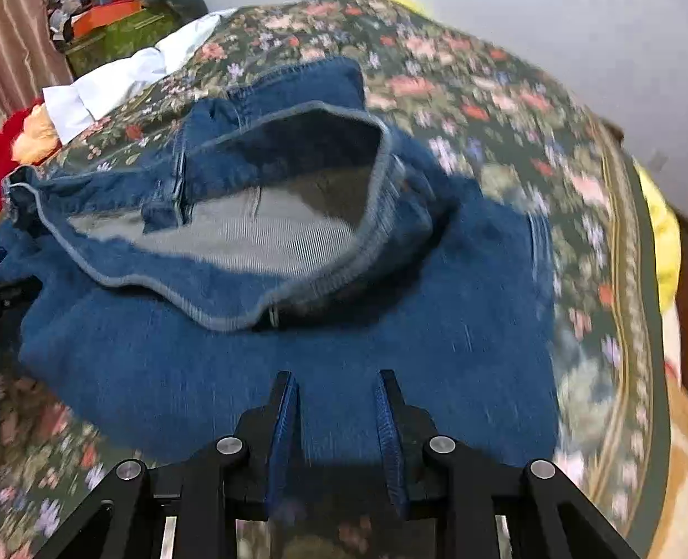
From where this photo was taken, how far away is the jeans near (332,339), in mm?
162
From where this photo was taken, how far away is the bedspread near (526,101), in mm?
338
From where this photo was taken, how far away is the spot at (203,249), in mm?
209
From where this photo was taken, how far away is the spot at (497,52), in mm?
434
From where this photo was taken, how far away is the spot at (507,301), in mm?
159
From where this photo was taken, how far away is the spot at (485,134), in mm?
267
